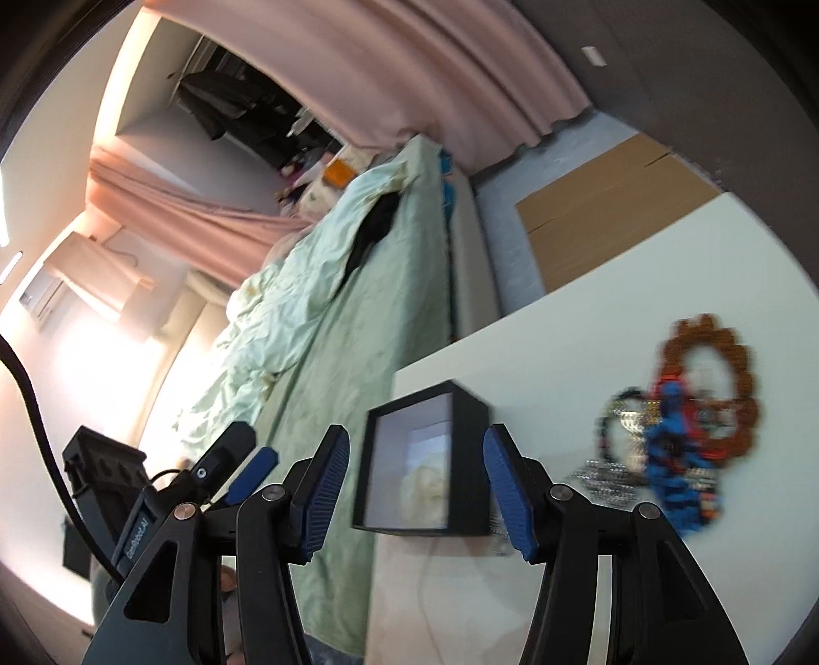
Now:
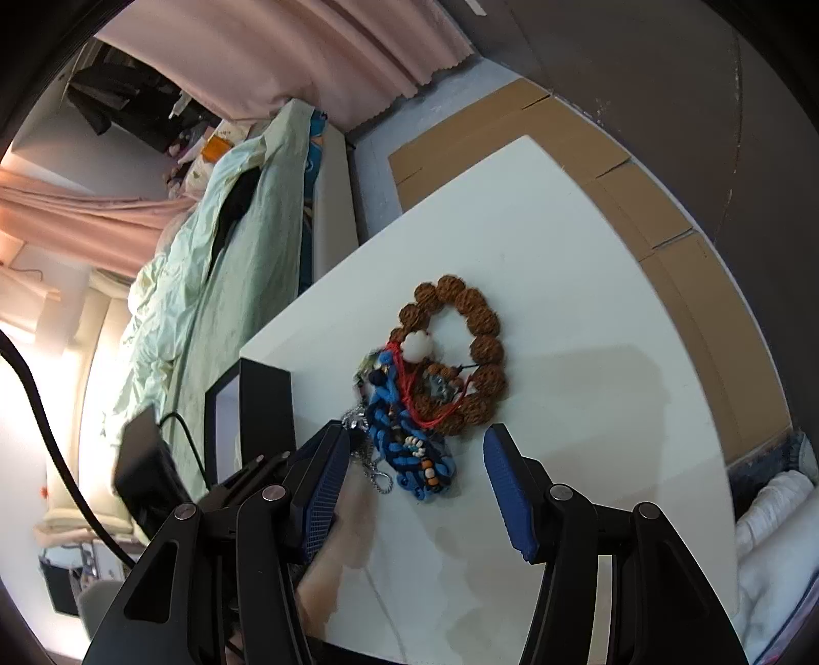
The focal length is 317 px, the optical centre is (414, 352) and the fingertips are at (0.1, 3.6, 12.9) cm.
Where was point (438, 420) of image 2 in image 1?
[722, 454]
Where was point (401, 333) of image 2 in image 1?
[674, 365]
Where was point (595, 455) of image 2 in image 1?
out of view
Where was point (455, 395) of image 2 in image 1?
[730, 429]
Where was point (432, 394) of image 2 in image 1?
[711, 427]
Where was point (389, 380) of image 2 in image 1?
[676, 411]
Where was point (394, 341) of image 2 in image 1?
[672, 372]
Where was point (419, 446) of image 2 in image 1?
[702, 479]
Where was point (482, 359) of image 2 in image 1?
[749, 394]
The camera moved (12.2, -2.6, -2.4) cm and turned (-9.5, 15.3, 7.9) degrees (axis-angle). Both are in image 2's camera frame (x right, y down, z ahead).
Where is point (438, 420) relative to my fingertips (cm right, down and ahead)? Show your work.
Match in image 1: (722, 454)
Lens distortion: too large to triangulate
Depth by eye: about 16.8 cm
Right of the camera = (x - centre x) * depth / focal length = (438 - 414) * 16.8 / 317 = 1.3 cm
Down from the camera = (y - centre y) * depth / focal length = (420 - 352) * 16.8 / 317 = 3.6 cm
From the fingertips = (right, down, depth) - fingertips = (1.3, 3.6, 16.8) - (0.1, 3.6, 12.9) = (1.2, 0.0, 3.9) cm
Is that point where the fingertips would close? no
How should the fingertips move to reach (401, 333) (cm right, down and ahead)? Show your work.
Match in image 1: (674, 365)
Lens distortion: too large to triangulate
Depth by eye: about 20.3 cm
Right of the camera = (x - centre x) * depth / focal length = (401 - 414) * 20.3 / 317 = -0.8 cm
Down from the camera = (y - centre y) * depth / focal length = (333 - 352) * 20.3 / 317 = -1.2 cm
From the fingertips = (right, down, depth) - fingertips = (-0.8, -1.2, 20.3) - (0.1, 3.6, 12.9) = (-0.9, -4.8, 7.4) cm
Is that point where the fingertips would close? no
